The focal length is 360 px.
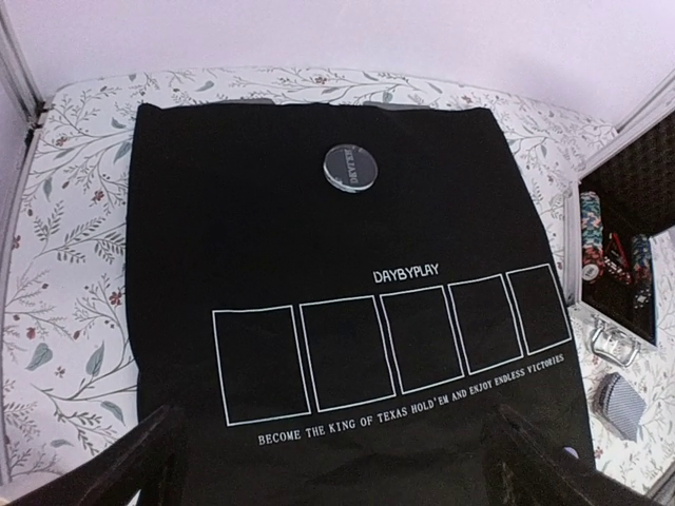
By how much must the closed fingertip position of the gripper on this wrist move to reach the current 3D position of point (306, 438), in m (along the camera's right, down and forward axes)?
(-0.023, 0.103, 0.172)

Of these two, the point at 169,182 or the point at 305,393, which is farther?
the point at 169,182

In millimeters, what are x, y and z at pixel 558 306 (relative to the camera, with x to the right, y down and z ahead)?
(263, 68, 363)

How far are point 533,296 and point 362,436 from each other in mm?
244

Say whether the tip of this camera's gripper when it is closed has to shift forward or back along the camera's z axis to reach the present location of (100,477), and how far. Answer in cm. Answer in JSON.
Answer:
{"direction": "back", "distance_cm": 4.1}

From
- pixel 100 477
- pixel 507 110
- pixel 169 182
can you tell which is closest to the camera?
pixel 100 477

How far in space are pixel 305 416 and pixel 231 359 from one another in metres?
0.076

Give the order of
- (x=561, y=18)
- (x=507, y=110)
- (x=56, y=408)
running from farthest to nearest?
(x=507, y=110)
(x=561, y=18)
(x=56, y=408)

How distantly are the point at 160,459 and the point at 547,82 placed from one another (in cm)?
72.9

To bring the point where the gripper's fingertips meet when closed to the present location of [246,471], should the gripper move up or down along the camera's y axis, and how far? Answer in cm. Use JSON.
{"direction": "down", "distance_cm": 12.5}

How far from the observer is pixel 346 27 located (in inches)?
15.83

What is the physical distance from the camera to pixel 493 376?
0.325 meters

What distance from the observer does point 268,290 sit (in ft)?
1.016

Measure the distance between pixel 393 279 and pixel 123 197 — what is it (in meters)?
0.282

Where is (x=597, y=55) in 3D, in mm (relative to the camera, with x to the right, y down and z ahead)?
(474, -349, 463)

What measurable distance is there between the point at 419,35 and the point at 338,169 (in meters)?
0.243

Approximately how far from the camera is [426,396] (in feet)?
0.993

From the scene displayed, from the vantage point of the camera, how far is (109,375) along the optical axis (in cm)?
24.9

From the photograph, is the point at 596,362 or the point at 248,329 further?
the point at 596,362

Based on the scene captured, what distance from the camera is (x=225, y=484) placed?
0.232 metres

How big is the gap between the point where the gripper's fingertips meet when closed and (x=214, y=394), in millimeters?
201

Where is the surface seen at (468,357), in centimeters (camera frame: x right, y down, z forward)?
(13.3, 10.8, 32.8)

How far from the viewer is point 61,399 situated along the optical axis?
0.228 m

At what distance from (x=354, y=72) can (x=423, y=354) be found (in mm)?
385

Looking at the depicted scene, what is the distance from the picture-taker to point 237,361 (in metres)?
0.277

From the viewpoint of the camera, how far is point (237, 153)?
0.361 m
